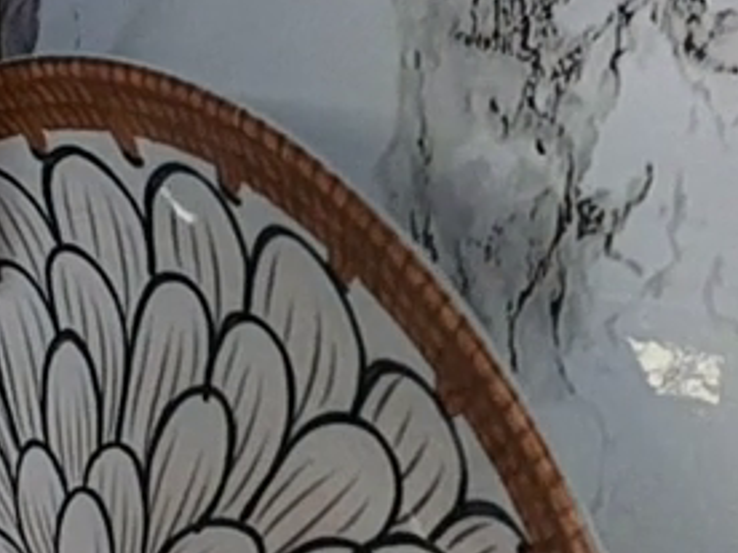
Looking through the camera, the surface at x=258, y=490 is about 0.14 metres away.
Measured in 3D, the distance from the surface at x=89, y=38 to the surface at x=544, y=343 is 0.11 metres.
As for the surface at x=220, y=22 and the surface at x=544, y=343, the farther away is the surface at x=220, y=22.
